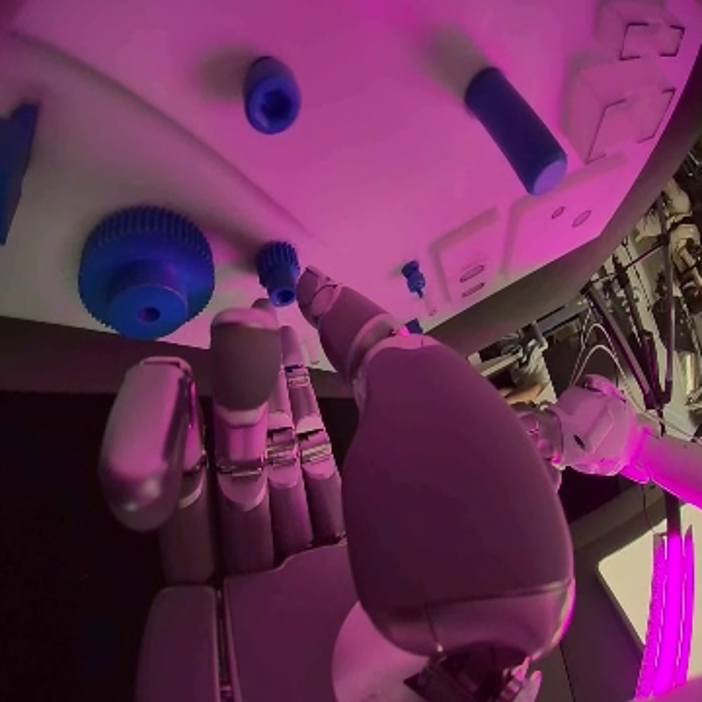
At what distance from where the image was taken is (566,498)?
2119 mm

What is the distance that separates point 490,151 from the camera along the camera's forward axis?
11.3 cm

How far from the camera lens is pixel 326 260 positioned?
15.3 cm

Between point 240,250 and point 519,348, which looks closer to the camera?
point 240,250

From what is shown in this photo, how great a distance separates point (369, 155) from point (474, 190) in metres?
0.077

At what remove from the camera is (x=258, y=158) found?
0.266 feet

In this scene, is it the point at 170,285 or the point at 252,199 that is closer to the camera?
the point at 170,285

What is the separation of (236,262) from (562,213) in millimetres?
242

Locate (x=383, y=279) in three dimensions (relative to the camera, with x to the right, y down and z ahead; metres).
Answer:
(0.024, -0.043, 0.195)

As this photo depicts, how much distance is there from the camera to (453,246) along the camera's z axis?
0.172 meters

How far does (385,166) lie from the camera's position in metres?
0.106

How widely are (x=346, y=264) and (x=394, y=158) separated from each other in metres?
0.068

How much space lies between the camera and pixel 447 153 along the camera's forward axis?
10.8 cm

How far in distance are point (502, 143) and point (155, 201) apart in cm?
12.2

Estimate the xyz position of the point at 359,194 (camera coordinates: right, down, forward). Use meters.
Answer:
(0.004, -0.058, 0.115)

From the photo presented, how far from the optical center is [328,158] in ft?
0.310

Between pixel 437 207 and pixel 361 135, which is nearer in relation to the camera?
pixel 361 135

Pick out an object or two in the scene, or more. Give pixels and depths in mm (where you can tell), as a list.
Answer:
- blue gear [147, 270]: 72 mm
- blue block [4, 172]
- blue cylinder [517, 127]: 61 mm
- blue knob [272, 96]
- small blue peg [279, 270]: 124 mm
